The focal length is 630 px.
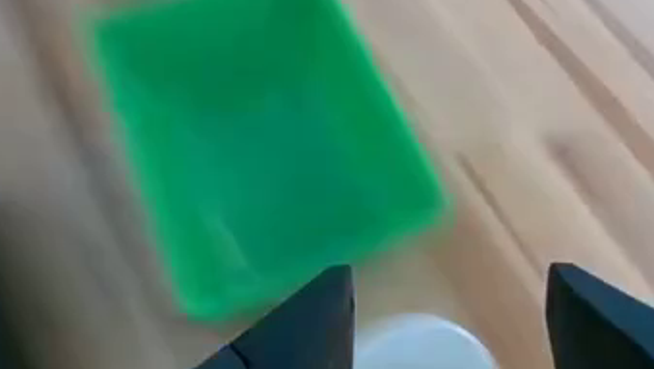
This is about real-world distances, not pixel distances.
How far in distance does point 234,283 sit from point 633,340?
10.04 inches

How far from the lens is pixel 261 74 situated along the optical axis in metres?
0.348

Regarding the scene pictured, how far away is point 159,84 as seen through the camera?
1.100 feet

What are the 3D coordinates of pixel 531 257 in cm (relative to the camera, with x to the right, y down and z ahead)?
(10.8, 3.8, 31.9)

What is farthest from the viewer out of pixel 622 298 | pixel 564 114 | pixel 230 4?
pixel 564 114

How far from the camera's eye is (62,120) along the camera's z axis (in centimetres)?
34.8

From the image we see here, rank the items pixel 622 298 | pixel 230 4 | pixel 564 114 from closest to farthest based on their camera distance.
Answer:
1. pixel 622 298
2. pixel 230 4
3. pixel 564 114

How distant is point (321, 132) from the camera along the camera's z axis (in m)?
0.345

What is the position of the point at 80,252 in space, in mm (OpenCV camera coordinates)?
(-119, 33, 320)

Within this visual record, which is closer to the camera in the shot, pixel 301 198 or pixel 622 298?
pixel 622 298

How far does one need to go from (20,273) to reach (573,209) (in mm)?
282

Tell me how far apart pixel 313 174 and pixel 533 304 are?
5.21 inches

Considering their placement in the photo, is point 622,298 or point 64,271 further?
point 64,271

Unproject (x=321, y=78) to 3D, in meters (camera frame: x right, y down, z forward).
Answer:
(-0.002, -0.059, 0.352)

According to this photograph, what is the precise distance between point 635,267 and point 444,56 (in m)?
0.160

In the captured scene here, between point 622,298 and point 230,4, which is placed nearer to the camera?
point 622,298

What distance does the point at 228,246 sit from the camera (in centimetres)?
32.0

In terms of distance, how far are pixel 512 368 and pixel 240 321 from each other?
134mm

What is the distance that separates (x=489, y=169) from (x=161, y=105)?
18.0 centimetres

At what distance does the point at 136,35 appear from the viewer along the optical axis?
31.0 centimetres

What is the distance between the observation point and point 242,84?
13.81 inches

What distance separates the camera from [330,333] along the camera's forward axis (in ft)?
0.264

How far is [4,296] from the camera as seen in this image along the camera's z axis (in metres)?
0.312
